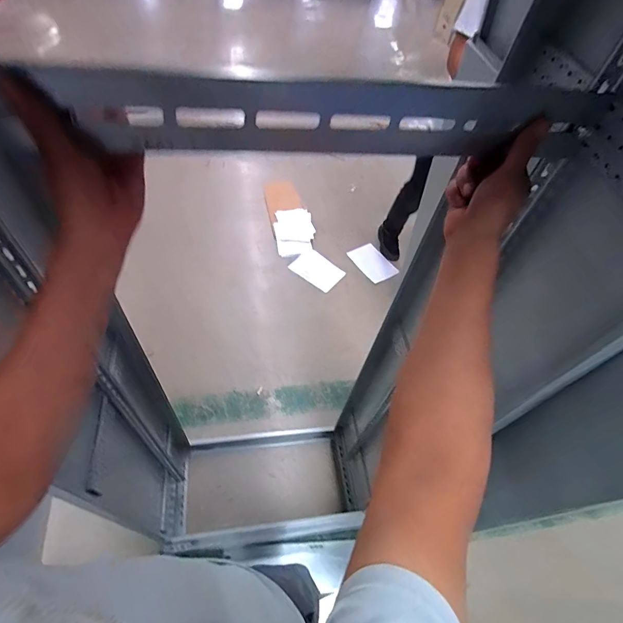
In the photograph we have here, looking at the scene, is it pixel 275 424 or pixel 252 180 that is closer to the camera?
pixel 275 424

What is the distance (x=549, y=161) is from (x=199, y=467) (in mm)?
1504

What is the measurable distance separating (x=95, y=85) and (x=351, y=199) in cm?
235.2

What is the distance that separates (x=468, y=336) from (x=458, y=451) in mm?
106

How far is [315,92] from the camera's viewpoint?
34.1cm

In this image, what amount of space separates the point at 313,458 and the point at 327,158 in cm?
191.6

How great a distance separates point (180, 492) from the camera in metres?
1.39

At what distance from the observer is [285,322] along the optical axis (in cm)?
202.8

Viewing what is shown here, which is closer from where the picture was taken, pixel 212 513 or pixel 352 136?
pixel 352 136

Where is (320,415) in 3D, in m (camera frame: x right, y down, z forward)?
(0.041, 0.475, 1.672)

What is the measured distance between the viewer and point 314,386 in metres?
1.76

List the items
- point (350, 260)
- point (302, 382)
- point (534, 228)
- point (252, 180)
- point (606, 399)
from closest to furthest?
1. point (606, 399)
2. point (534, 228)
3. point (302, 382)
4. point (350, 260)
5. point (252, 180)

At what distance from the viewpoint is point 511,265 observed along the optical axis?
57.1cm

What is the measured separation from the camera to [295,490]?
4.821 feet

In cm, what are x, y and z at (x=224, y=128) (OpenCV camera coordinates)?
(-8.1, -16.9, 34.5)

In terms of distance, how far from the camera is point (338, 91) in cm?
34.3

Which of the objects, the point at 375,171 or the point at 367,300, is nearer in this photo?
the point at 367,300

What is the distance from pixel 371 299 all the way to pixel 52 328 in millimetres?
1812

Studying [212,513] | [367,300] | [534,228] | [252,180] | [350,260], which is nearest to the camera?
[534,228]

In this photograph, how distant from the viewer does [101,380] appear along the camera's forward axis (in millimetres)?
706

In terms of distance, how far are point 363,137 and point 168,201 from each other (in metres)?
2.10

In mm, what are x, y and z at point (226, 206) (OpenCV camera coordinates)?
(-542, -665, 2349)

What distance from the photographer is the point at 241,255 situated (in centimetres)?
219.2
